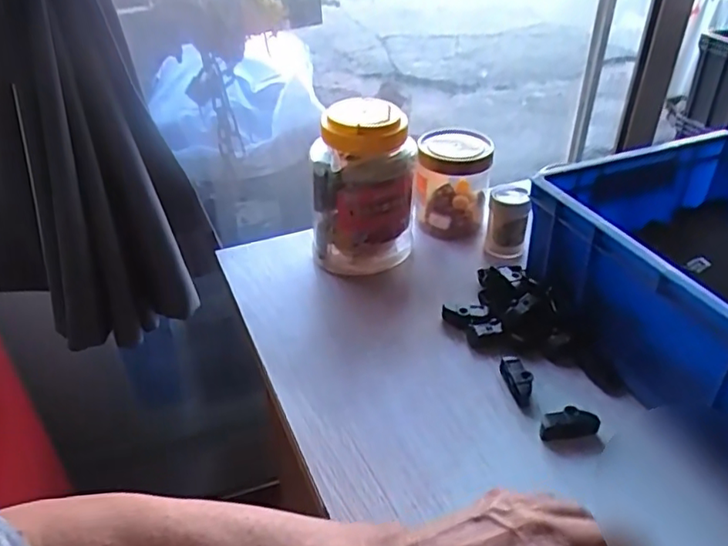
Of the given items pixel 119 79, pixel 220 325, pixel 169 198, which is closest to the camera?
pixel 119 79

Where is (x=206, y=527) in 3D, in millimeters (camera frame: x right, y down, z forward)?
(-92, 149, 348)

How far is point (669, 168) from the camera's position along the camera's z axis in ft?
2.074

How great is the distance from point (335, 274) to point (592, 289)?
26.9 cm

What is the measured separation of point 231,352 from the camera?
129.1cm

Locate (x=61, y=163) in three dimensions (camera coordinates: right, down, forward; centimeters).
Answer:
(-29.1, -10.6, 57.2)

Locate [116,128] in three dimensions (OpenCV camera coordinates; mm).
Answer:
(-222, -130, 532)

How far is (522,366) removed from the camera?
1.696 feet

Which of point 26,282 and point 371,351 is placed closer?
point 371,351

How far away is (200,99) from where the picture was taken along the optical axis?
1138 millimetres

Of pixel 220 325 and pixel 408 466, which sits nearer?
pixel 408 466

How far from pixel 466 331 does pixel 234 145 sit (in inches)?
24.88

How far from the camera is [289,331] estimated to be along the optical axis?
58.4 cm

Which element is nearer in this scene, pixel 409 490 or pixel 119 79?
pixel 409 490

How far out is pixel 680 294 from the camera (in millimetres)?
441

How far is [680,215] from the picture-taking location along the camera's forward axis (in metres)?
0.654

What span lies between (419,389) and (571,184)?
0.251 m

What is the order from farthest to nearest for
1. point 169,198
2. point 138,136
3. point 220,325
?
point 220,325, point 169,198, point 138,136

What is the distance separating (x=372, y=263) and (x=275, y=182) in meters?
0.567

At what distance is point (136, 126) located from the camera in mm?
618

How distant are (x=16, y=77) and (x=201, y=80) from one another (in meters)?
0.579

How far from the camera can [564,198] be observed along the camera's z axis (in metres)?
0.535

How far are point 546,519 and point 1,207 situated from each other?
607 millimetres
